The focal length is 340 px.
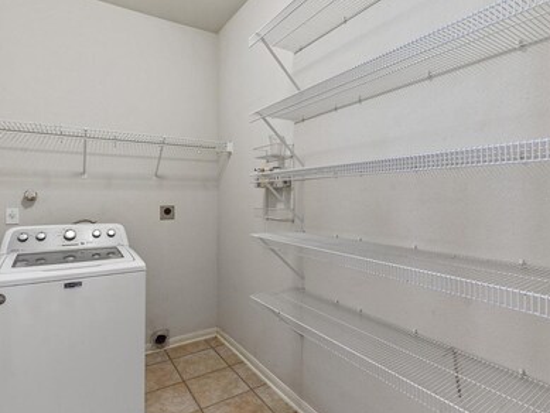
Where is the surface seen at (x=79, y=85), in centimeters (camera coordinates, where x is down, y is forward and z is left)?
(-85, 239, 136)

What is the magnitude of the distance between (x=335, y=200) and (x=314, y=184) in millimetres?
177

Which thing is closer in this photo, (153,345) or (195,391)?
(195,391)

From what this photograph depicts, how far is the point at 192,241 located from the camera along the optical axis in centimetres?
284

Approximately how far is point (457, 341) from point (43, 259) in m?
2.04

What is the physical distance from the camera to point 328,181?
170 cm

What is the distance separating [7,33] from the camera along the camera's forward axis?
7.16ft

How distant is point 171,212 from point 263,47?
1.43 meters

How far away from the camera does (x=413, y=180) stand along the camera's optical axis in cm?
129

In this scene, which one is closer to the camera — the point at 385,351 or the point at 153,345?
the point at 385,351

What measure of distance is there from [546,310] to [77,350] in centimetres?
185

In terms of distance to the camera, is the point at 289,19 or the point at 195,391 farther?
the point at 195,391

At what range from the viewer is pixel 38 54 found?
2.27 metres

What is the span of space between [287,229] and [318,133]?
0.60m

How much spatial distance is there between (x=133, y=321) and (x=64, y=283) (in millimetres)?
383

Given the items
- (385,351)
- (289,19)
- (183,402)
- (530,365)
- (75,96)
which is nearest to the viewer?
(530,365)

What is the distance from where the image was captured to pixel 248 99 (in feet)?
7.99

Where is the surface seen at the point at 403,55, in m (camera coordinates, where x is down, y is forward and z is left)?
(-0.48, 1.07, -0.41)

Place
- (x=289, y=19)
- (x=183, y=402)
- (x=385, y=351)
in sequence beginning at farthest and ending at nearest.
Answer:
1. (x=183, y=402)
2. (x=289, y=19)
3. (x=385, y=351)

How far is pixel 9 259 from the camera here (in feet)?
5.99

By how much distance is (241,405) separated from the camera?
1982mm

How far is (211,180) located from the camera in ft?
9.51

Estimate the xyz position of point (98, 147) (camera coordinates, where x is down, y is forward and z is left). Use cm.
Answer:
(-42, 246, 127)
